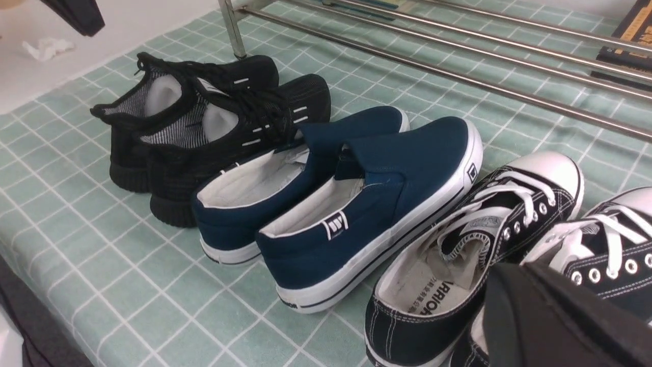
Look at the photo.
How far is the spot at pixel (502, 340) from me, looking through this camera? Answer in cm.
About 8.1 cm.
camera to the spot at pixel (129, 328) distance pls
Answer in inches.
Somewhere near 16.9 in.
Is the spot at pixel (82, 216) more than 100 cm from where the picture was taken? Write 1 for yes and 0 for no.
0
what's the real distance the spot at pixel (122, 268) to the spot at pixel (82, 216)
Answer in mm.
It comes to 114 mm.
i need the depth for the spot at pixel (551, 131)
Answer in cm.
The camera is 55.4 cm from the spot at pixel (551, 131).
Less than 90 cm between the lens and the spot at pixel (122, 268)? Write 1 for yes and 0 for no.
1
